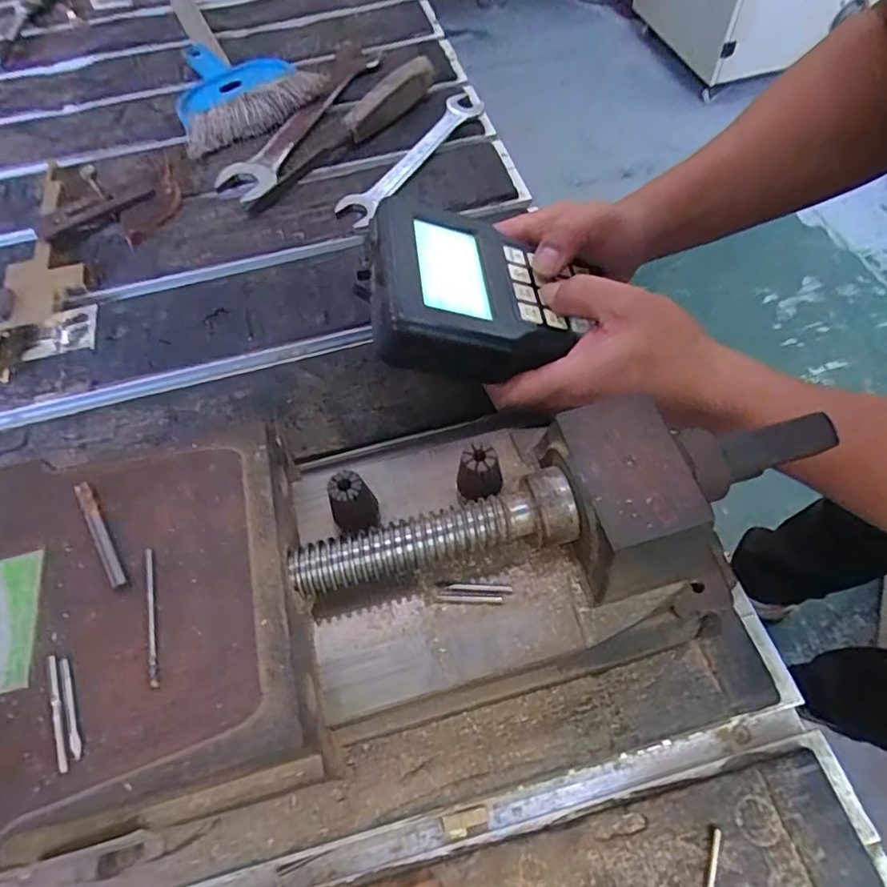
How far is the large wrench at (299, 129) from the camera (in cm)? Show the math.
Edge pixels: (358, 45), (218, 191)
Physical size parallel to the image plane: about 19.4 cm
Size in pixels = sqrt((358 - 218)^2 + (191 - 45)^2) = 202 px
Focal length: about 570 px
Depth = focal length * physical size / size in pixels = 570 * 19.4 / 202 = 54.7 cm
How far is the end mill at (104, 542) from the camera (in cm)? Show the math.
Edge pixels: (80, 483), (121, 588)
Physical size parallel to the image plane: about 4.2 cm
Size in pixels = sqrt((121 - 80)^2 + (588 - 483)^2) = 113 px
Depth = focal length * physical size / size in pixels = 570 * 4.2 / 113 = 21.2 cm
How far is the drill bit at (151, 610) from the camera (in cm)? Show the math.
Edge pixels: (149, 548), (154, 689)
Physical size parallel to the image plane: about 4.9 cm
Size in pixels = sqrt((154 - 149)^2 + (689 - 548)^2) = 141 px
Depth = focal length * physical size / size in pixels = 570 * 4.9 / 141 = 19.8 cm
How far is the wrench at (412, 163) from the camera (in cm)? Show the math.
Edge pixels: (337, 215), (470, 87)
Physical size parallel to the image plane: about 16.2 cm
Size in pixels = sqrt((470 - 337)^2 + (215 - 87)^2) = 185 px
Depth = focal length * physical size / size in pixels = 570 * 16.2 / 185 = 49.9 cm
